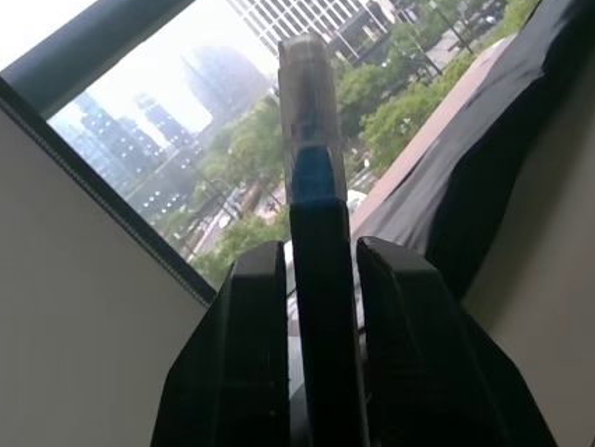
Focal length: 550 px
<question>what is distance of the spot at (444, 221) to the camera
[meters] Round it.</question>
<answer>0.33 m</answer>
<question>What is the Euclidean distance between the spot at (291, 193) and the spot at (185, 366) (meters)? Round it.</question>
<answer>0.03 m</answer>
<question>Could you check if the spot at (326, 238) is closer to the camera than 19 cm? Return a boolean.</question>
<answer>True</answer>
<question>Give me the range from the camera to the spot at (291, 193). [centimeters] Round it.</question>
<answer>9 cm</answer>
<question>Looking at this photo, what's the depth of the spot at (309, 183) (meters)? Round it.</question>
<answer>0.09 m</answer>
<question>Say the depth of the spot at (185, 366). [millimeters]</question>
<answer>70 mm</answer>
